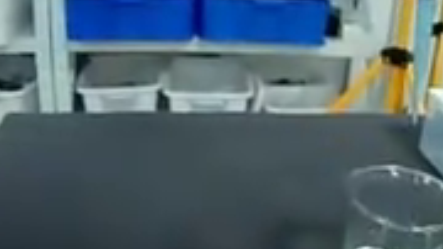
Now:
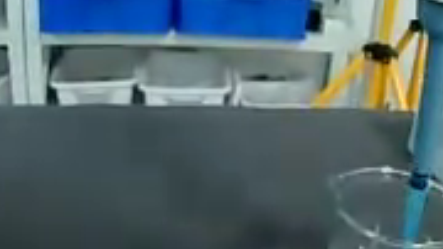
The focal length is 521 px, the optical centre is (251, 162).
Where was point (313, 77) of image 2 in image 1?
[333, 81]
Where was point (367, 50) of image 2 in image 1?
[385, 54]
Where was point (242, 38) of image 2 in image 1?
[263, 43]
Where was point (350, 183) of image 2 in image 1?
[362, 179]
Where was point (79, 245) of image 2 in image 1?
[126, 236]
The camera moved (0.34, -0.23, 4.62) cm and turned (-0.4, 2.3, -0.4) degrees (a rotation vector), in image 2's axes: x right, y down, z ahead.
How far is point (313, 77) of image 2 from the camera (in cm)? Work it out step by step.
Match in image 1: (333, 81)
Lens distortion: small
With the camera's turn undone = (333, 81) rotated by (0.4, -2.3, 0.4) degrees = (312, 78)
Parallax in x = 312 - 313 = -1 px, too small to triangulate
Estimated depth ≈ 213.5 cm
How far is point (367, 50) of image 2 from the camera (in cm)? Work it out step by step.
Match in image 1: (385, 54)
Lens distortion: too large to triangulate
Estimated depth ≈ 161.9 cm
